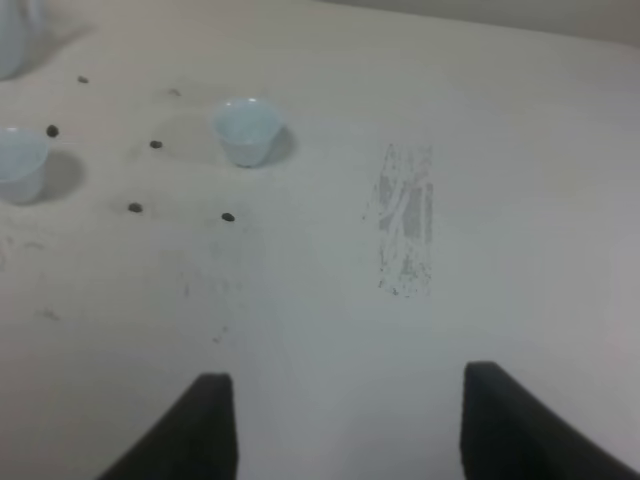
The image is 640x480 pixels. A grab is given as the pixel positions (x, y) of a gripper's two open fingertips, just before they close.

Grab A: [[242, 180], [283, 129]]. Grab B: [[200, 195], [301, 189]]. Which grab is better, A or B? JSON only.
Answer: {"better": "A", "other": "misses"}

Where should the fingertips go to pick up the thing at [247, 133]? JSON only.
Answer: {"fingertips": [[200, 151], [295, 146]]}

